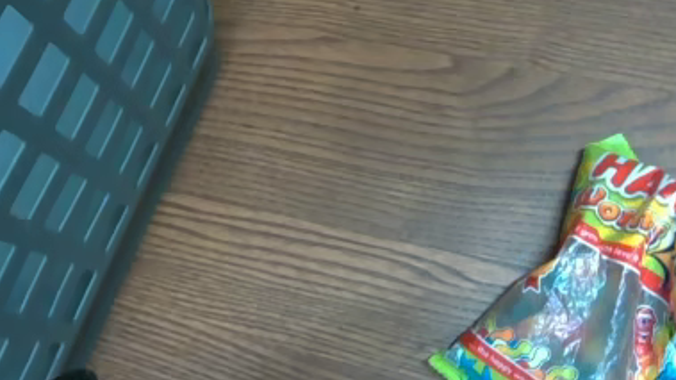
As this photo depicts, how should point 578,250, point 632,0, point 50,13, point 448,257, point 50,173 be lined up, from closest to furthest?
1. point 50,13
2. point 50,173
3. point 578,250
4. point 448,257
5. point 632,0

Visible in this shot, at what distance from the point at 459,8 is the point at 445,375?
0.227 m

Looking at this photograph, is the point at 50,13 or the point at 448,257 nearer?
the point at 50,13

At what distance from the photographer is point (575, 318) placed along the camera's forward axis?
0.261 metres

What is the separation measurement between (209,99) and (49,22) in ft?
0.523

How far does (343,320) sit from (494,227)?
3.88 inches

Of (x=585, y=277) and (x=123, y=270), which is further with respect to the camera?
(x=123, y=270)

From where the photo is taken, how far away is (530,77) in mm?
343

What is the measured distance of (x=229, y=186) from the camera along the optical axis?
359 mm

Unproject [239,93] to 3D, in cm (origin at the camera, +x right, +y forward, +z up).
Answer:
(-6.1, 37.9, 6.1)

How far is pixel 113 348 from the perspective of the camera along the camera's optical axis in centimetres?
34.1

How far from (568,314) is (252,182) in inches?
7.69

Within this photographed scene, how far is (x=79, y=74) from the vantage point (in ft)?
0.809

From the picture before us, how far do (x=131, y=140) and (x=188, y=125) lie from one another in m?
0.084

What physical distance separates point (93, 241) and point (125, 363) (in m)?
0.085

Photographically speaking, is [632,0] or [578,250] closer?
[578,250]

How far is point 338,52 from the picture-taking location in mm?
375

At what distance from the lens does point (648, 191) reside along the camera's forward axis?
274 millimetres

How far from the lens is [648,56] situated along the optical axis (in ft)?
1.089

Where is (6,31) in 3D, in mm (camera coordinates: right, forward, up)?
(-110, 207, 53)

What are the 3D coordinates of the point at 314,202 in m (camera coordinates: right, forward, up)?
(-0.013, 0.344, -0.007)

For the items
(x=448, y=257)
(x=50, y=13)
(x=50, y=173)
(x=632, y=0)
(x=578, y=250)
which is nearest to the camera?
(x=50, y=13)

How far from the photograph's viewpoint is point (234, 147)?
1.204ft
